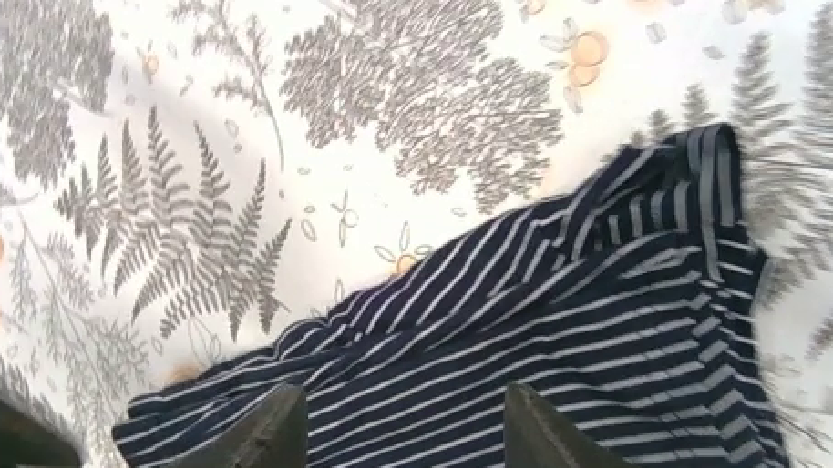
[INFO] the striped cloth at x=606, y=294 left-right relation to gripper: Right
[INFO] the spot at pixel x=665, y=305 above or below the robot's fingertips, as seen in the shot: Above
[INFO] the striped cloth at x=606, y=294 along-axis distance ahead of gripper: 2 inches
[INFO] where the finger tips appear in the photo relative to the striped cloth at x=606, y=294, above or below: Below
